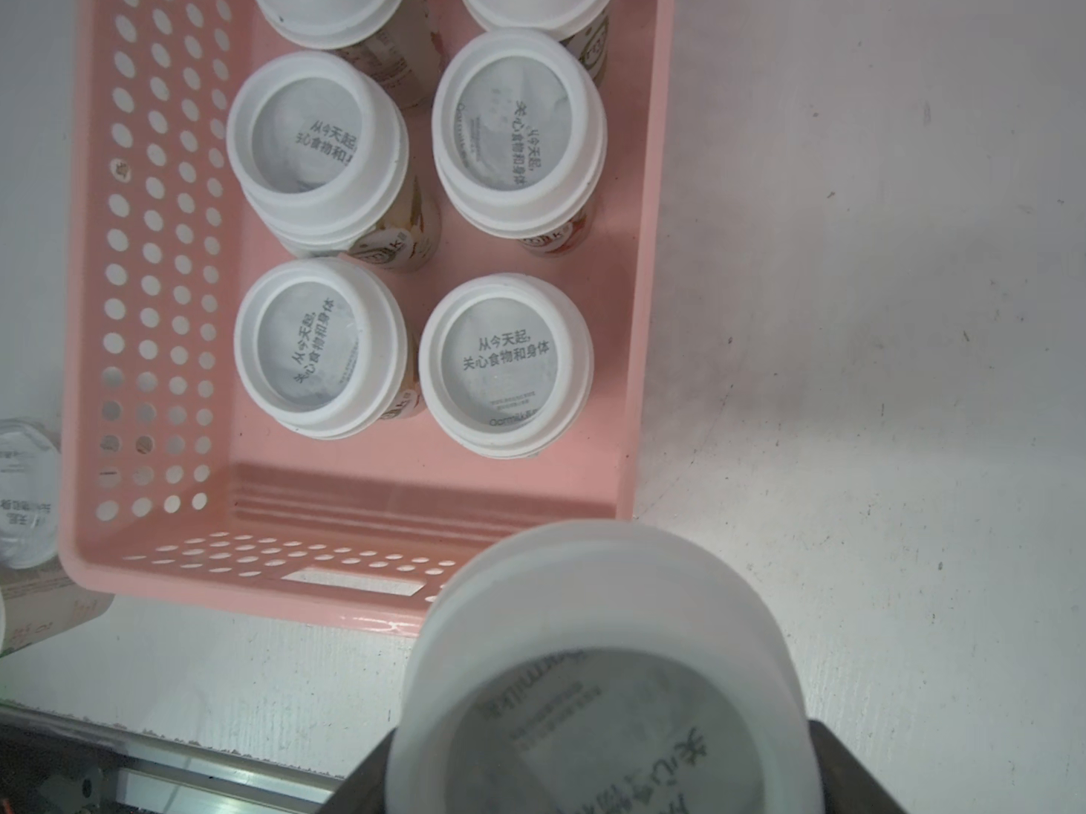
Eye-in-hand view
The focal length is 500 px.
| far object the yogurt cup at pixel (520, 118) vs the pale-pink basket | the pale-pink basket |
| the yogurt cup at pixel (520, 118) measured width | 3 in |
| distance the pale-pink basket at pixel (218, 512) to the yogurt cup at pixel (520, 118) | 10 in |
